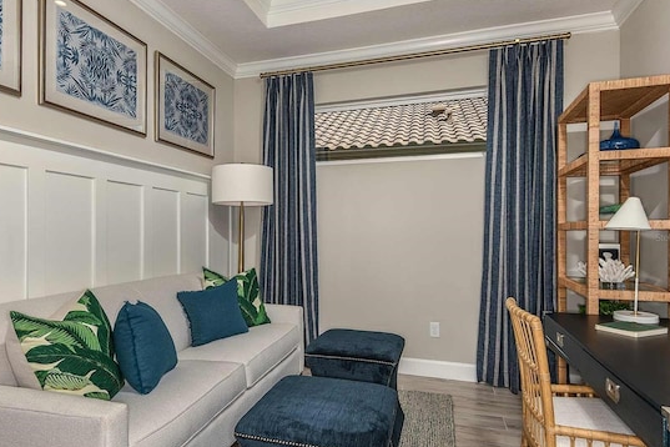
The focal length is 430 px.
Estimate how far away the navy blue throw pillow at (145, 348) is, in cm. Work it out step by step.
Opposite edges: (122, 305), (158, 384)
Real size ~ 35.7 cm
Apparent size = sqrt((158 - 122)**2 + (384 - 305)**2) = 87 px
Depth = focal length * real size / apparent size = 430 * 35.7 / 87 = 176.4 cm
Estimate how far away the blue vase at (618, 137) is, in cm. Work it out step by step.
Opposite edges: (599, 142), (639, 142)
Real size ~ 21.4 cm
Apparent size = 639 - 599 = 40 px
Depth = focal length * real size / apparent size = 430 * 21.4 / 40 = 230.1 cm
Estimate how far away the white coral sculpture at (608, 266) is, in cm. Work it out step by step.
Opposite edges: (579, 262), (626, 281)
Real size ~ 26.3 cm
Apparent size = sqrt((626 - 579)**2 + (281 - 262)**2) = 51 px
Depth = focal length * real size / apparent size = 430 * 26.3 / 51 = 221.7 cm
